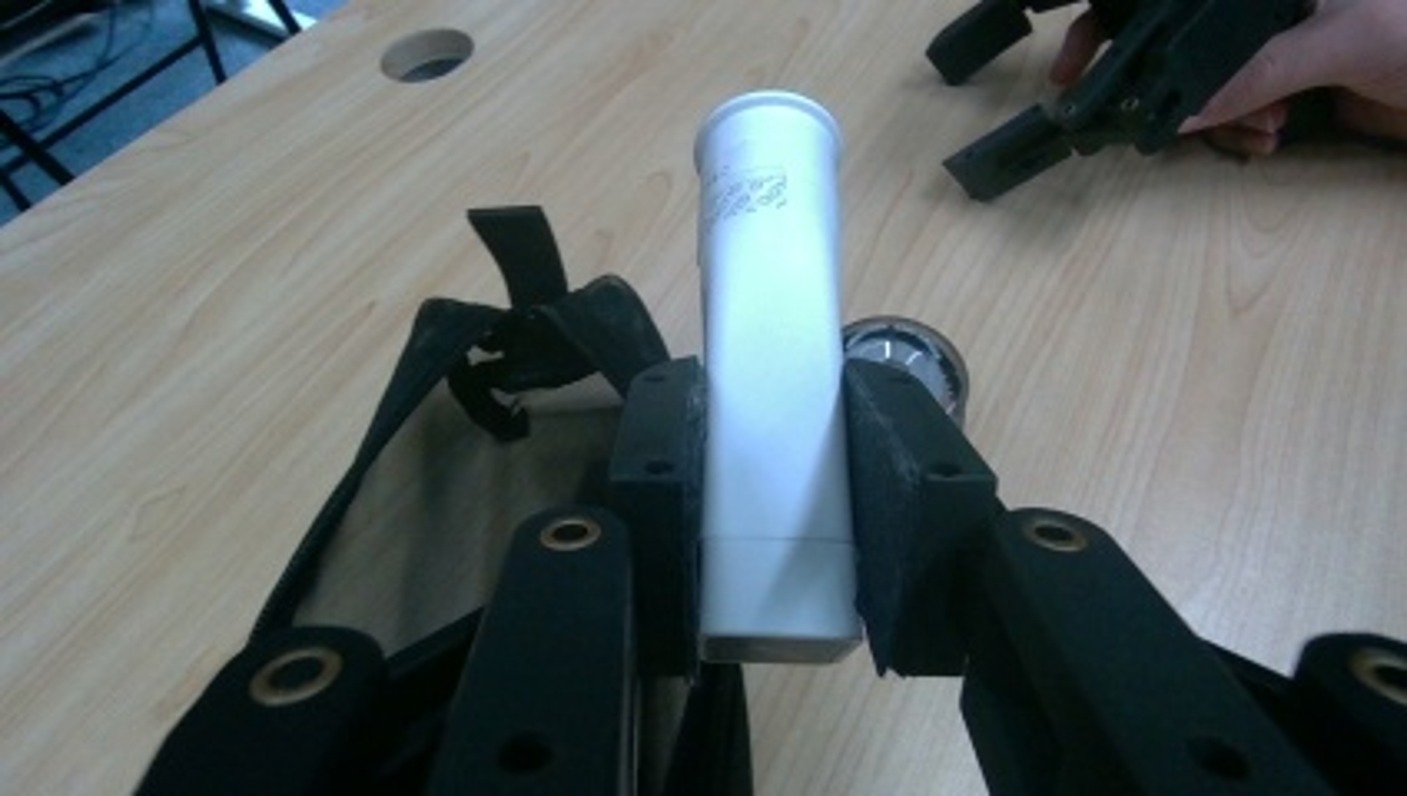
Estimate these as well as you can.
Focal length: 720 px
Tell me the width of the white cylindrical tube in the real world. Measure in cm. Round it.
2 centimeters
